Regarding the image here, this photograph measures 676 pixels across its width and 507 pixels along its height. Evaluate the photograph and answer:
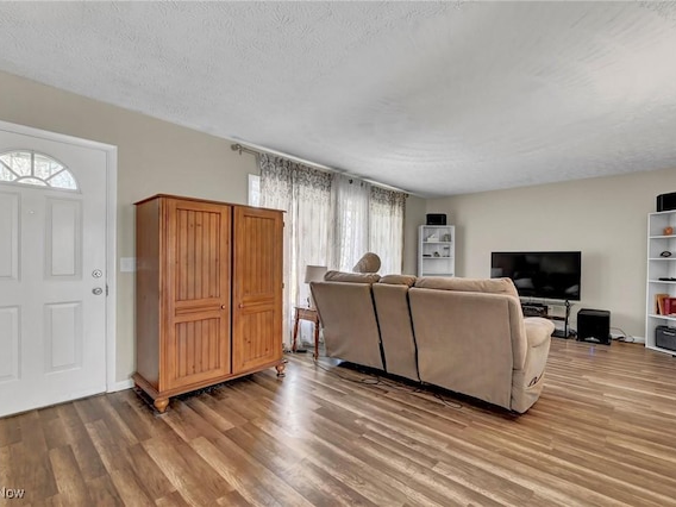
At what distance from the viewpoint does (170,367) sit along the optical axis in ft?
8.22

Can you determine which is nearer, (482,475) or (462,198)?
(482,475)

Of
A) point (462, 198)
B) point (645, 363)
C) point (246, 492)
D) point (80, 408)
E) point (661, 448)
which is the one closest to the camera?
point (246, 492)

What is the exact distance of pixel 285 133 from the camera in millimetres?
3378

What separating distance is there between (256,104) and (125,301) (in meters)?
2.07

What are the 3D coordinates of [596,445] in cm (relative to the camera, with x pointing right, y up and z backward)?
(163, -121, -205)

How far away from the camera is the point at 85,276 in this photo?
2690mm

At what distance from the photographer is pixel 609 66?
2.11m

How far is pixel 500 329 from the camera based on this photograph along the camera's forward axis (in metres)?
2.34

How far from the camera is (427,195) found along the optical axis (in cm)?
663

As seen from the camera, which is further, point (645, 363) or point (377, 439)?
point (645, 363)

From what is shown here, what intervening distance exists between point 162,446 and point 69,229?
72.8 inches

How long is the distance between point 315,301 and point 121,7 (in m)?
2.75

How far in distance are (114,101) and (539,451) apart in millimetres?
4051

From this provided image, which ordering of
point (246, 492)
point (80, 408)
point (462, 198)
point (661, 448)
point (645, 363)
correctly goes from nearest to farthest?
point (246, 492) → point (661, 448) → point (80, 408) → point (645, 363) → point (462, 198)

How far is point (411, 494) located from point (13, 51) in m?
3.52

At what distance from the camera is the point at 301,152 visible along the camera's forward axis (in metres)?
4.00

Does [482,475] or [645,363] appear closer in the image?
[482,475]

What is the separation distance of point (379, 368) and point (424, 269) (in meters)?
3.64

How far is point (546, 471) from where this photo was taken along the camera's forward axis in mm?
1795

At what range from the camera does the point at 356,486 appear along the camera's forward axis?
5.53 ft

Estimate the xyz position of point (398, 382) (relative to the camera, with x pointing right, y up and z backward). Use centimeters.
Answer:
(58, -124, -314)

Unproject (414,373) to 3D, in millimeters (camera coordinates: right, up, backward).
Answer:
(690, -1072, -2926)
